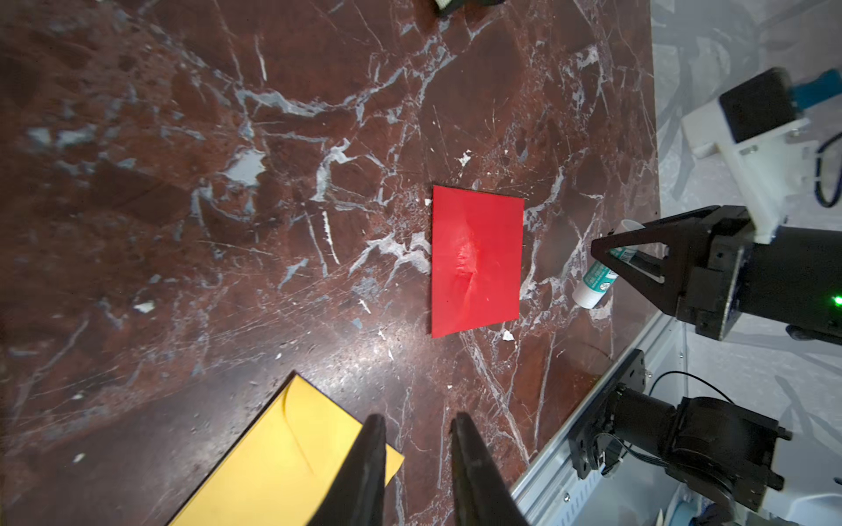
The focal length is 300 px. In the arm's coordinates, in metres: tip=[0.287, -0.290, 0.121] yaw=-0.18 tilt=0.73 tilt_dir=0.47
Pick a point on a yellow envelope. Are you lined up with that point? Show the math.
Yellow envelope: pixel (291, 460)
Going straight down, the gripper lands at: (317, 341)
Error right in the picture ≈ -0.017 m
Error up in the picture ≈ -0.064 m
Picture right, in the arm's axes = (cos(yaw), sin(yaw)) = (cos(-0.18), sin(-0.18)) = (0.984, -0.179)
Picture up, in the arm's axes = (-sin(yaw), cos(yaw)) = (0.179, 0.984)
Move = error right * picture right + error up * picture up = -0.017 * (0.984, -0.179) + (-0.064) * (0.179, 0.984) = (-0.028, -0.060) m
Target = tip + move = (0.287, -0.290) + (-0.028, -0.060) = (0.259, -0.350) m
Distance to move = sqrt((-0.028)^2 + (-0.060)^2) = 0.066 m
Lined up (within 0.02 m)? 0.066 >= 0.02, so no
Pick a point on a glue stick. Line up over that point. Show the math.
Glue stick: pixel (596, 278)
Going straight down, the gripper lands at: (317, 341)
Error right in the picture ≈ 0.251 m
Error up in the picture ≈ 0.025 m
Picture right, in the arm's axes = (cos(yaw), sin(yaw)) = (cos(-0.18), sin(-0.18)) = (0.984, -0.179)
Picture up, in the arm's axes = (-sin(yaw), cos(yaw)) = (0.179, 0.984)
Move = error right * picture right + error up * picture up = 0.251 * (0.984, -0.179) + 0.025 * (0.179, 0.984) = (0.251, -0.020) m
Target = tip + move = (0.287, -0.290) + (0.251, -0.020) = (0.538, -0.310) m
Distance to move = sqrt(0.251^2 + (-0.020)^2) = 0.252 m
Lined up before moving (within 0.02 m)? 0.252 >= 0.02, so no
